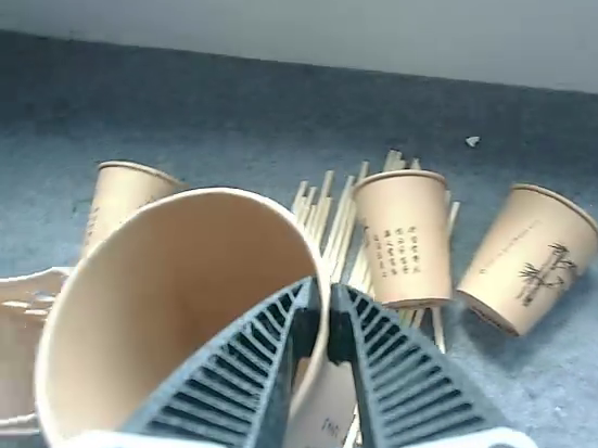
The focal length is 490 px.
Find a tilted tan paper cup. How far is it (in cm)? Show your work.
Pixel: (532, 258)
Edges: (484, 236), (571, 284)
Span in the image = √((571 − 484)² + (284 − 236)²) = 99 px
Actual span ≈ 6.4 cm
Distance from the camera = focal length × actual span ÷ span in the image = 490 × 6.4 ÷ 99 = 31.7 cm
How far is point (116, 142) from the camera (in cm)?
48.5
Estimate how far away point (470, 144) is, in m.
0.425
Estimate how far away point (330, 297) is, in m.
0.127
